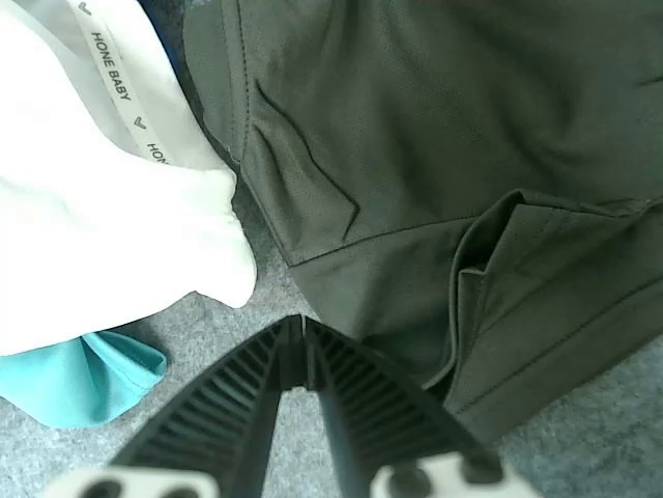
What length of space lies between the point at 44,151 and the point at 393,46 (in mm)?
142

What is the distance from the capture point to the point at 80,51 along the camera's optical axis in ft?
0.588

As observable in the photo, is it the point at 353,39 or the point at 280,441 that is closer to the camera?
the point at 353,39

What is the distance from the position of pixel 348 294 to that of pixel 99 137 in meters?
0.117

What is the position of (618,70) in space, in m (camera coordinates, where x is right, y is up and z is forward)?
(0.114, 0.071, 0.185)

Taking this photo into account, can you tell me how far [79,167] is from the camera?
169 millimetres

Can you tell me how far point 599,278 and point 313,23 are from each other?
0.153 m

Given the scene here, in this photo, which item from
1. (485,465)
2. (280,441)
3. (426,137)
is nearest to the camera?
(485,465)

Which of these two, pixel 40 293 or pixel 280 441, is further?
pixel 280 441

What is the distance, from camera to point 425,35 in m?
0.197

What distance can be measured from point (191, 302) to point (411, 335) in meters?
0.106

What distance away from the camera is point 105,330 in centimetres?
21.9

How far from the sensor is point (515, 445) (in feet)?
0.672

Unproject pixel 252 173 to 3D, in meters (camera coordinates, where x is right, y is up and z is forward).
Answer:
(-0.032, 0.031, 0.194)

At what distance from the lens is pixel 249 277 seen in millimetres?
190

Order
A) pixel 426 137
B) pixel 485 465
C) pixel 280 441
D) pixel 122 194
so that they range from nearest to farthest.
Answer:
pixel 485 465 → pixel 122 194 → pixel 426 137 → pixel 280 441

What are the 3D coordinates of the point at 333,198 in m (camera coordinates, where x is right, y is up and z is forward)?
(0.001, 0.022, 0.199)

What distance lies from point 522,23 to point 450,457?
0.562 ft

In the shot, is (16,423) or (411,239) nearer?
(411,239)

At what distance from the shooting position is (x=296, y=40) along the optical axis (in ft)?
0.597

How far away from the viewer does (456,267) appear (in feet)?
0.607

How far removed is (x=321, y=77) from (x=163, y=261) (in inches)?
3.92

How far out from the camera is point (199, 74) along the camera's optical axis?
19.2 cm
